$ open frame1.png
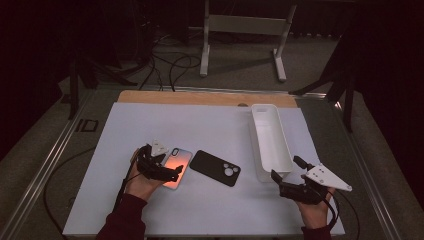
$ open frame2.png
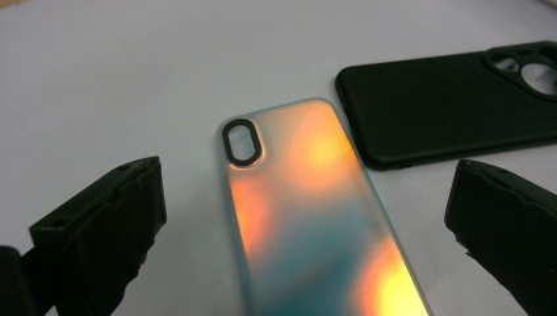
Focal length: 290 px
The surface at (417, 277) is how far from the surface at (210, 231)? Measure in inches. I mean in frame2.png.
4.1 inches.
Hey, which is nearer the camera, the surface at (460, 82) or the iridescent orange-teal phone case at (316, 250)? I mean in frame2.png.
The iridescent orange-teal phone case at (316, 250).
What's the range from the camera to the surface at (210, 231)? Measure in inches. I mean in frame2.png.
5.9 inches.
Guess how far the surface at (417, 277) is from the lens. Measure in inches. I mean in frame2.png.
5.4 inches.
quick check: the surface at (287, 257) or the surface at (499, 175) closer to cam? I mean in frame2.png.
The surface at (499, 175).
